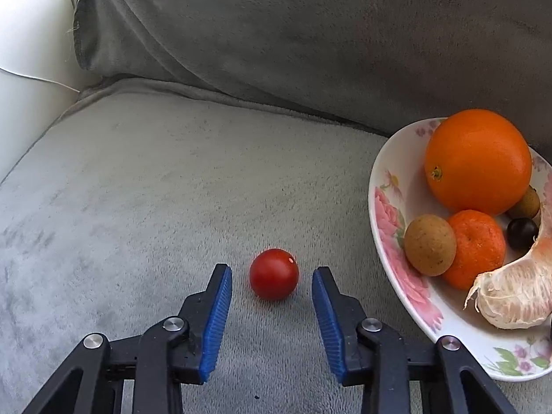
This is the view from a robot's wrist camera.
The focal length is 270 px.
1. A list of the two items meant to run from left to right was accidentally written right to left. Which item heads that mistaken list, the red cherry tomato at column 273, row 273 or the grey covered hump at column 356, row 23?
the grey covered hump
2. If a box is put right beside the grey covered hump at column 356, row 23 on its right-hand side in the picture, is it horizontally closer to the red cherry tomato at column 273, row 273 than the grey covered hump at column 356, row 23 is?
no
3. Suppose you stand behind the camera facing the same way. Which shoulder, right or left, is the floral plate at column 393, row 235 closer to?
right
